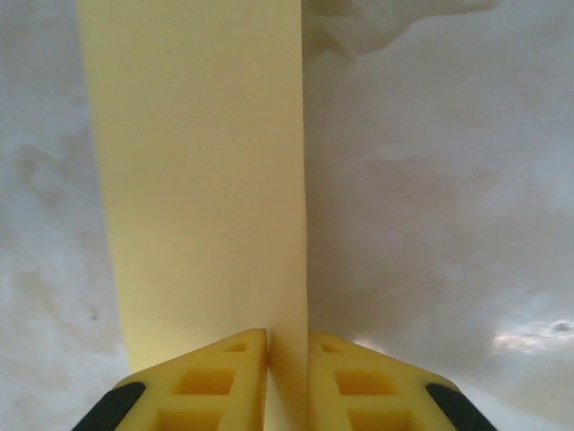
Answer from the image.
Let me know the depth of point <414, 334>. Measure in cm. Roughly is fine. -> 10
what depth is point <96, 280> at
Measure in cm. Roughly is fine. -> 14
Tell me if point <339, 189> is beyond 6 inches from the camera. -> No.
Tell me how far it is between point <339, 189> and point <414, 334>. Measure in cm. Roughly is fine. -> 5
